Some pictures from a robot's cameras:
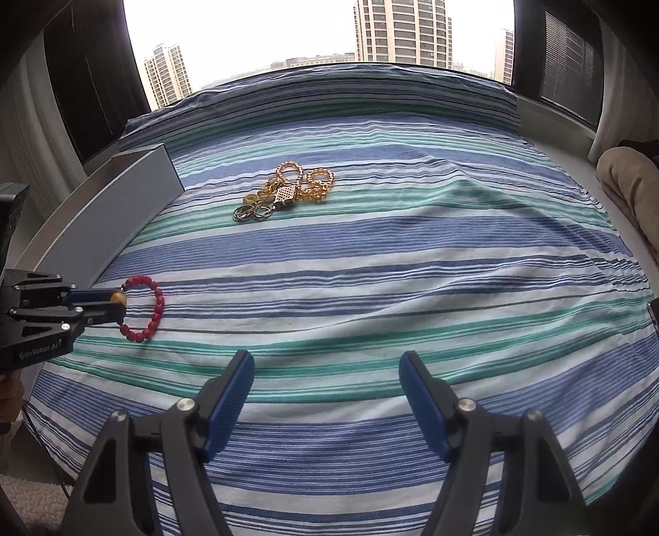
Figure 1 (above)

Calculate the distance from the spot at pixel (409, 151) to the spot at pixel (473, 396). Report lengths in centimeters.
Looks like 37.9 cm.
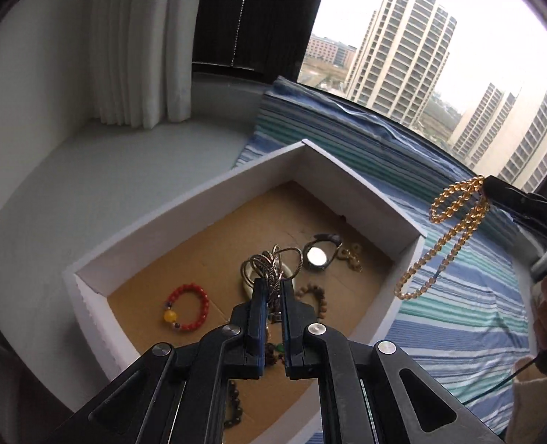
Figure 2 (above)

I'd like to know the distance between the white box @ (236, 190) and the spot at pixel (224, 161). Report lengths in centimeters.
That's roughly 18.0 cm.
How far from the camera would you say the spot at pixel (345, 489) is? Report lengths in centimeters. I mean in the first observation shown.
Close to 12.1 cm.
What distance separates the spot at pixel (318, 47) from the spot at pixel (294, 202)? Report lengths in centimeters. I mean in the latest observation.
roughly 53.2 cm
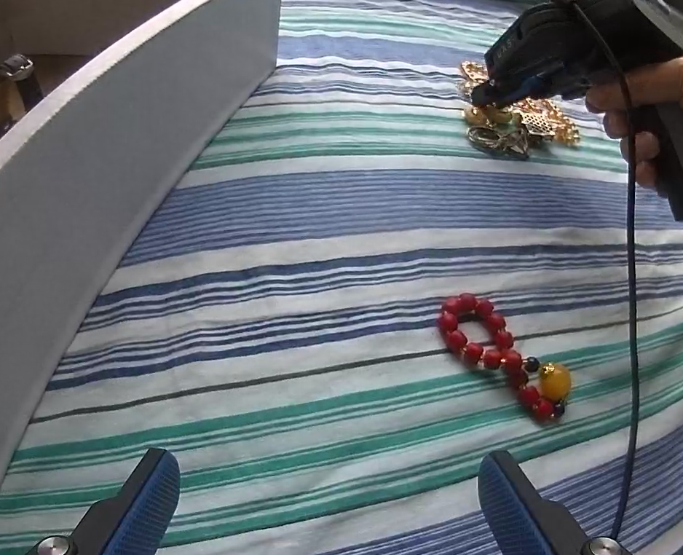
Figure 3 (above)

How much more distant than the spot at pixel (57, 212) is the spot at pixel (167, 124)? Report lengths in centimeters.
It's 6.5 cm deeper.
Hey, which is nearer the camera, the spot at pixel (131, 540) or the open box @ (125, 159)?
The spot at pixel (131, 540) sits closer.
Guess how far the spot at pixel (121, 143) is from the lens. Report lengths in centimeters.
Estimated at 18.2 cm.
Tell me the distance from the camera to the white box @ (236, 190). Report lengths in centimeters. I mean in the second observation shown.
The white box @ (236, 190) sits about 38.0 cm away.
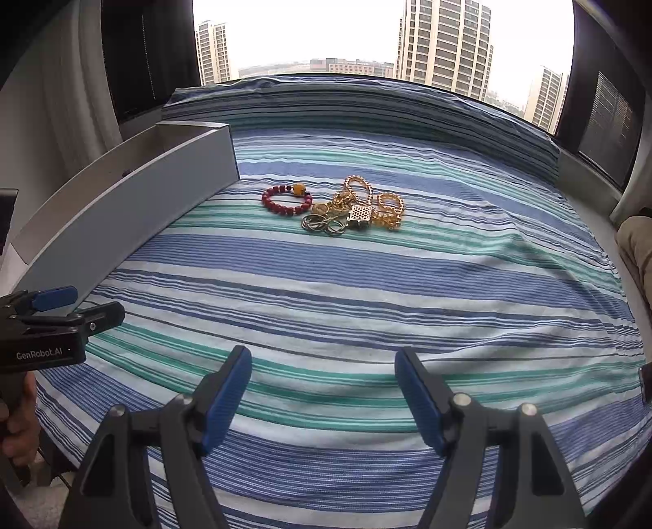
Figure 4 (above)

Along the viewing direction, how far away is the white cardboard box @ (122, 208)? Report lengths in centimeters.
Looks like 23.3 cm.
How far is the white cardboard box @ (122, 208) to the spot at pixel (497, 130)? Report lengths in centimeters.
Best guess: 80.3 cm.
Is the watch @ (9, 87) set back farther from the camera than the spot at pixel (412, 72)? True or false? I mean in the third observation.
False
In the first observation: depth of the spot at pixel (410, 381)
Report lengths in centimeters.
Estimated at 10.0 cm.
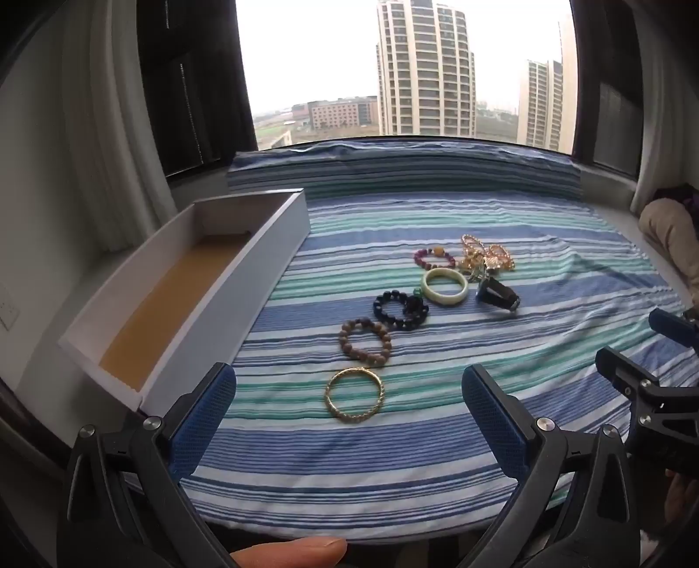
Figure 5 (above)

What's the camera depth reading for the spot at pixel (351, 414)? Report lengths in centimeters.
Roughly 27.7 cm from the viewpoint.
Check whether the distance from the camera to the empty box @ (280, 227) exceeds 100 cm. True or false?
False
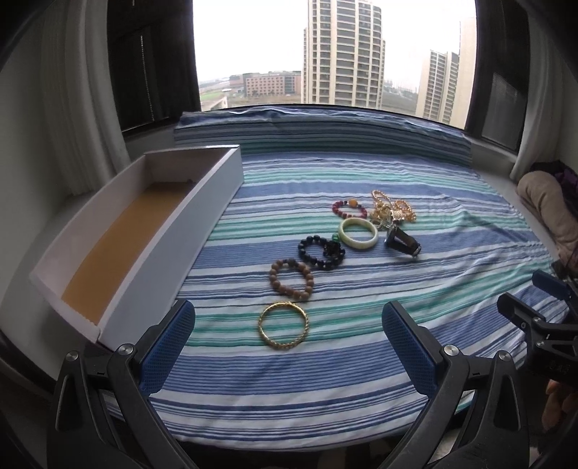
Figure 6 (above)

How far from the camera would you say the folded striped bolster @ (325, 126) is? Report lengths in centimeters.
Roughly 67.4 cm.
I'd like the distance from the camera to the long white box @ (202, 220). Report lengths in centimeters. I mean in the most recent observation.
Somewhere near 38.4 cm.
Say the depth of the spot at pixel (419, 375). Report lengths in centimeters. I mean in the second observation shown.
4.8 cm.
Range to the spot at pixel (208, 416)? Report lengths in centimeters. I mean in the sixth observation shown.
Looks like 18.8 cm.
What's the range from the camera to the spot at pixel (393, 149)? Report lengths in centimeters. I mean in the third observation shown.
Roughly 30.0 cm.
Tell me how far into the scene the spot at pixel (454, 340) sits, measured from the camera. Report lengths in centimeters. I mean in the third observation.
Depth: 21.2 cm.
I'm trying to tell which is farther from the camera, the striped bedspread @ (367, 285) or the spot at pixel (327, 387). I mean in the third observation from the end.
Farther: the striped bedspread @ (367, 285)
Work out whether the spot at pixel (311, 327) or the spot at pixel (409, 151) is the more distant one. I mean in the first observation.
The spot at pixel (409, 151) is further.
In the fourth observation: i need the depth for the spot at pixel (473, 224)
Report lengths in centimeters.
Somewhere near 31.2 cm.
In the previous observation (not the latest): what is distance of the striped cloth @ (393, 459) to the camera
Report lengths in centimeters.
I'd say 23.2 cm.
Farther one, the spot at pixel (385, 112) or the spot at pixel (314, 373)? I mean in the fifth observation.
Probably the spot at pixel (385, 112).
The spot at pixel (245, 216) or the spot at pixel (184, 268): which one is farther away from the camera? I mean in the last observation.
The spot at pixel (245, 216) is deeper.
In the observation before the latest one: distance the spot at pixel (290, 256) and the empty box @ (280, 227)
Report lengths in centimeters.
Approximately 7.0 cm.
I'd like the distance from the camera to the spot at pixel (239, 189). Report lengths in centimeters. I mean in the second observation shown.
It's roughly 38.7 cm from the lens.
